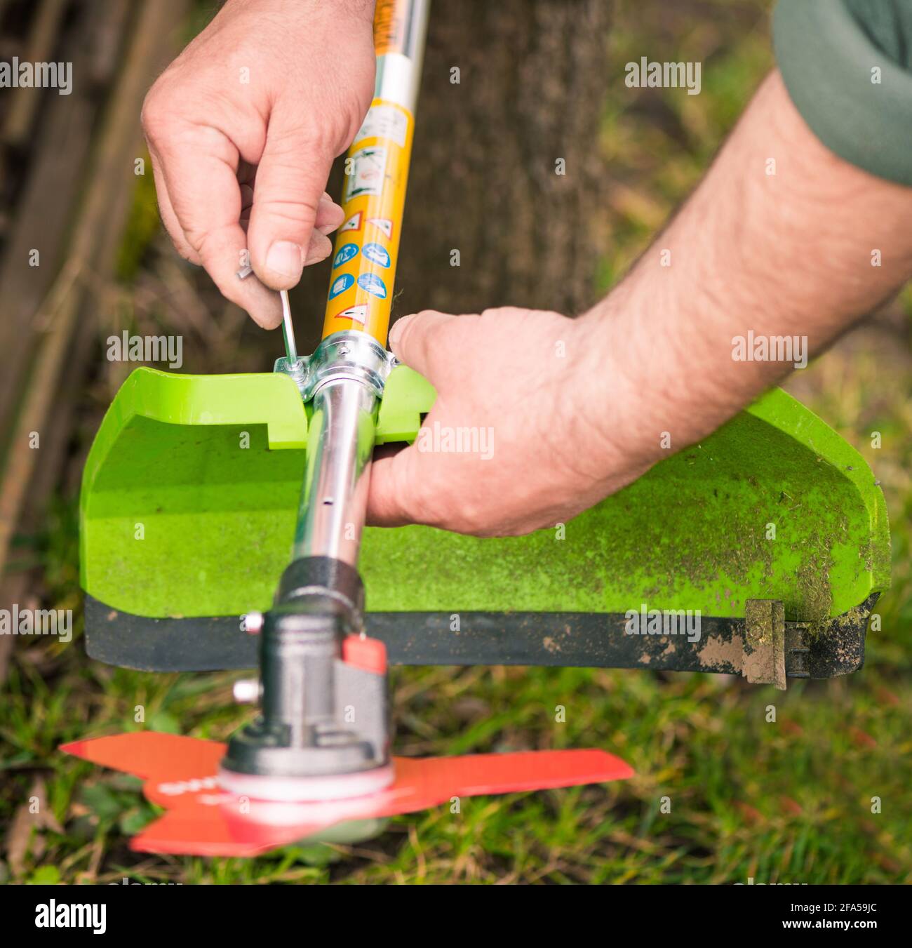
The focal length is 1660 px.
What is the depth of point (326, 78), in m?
0.813
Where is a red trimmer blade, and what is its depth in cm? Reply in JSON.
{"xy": [297, 821], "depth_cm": 63.2}
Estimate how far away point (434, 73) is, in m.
1.163
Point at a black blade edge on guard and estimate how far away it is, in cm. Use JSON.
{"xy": [483, 644], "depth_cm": 90.8}
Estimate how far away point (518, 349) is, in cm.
73.1
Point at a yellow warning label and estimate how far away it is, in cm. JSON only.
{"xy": [371, 224], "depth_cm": 85.4}
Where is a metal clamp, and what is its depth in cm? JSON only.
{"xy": [340, 363], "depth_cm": 79.8}
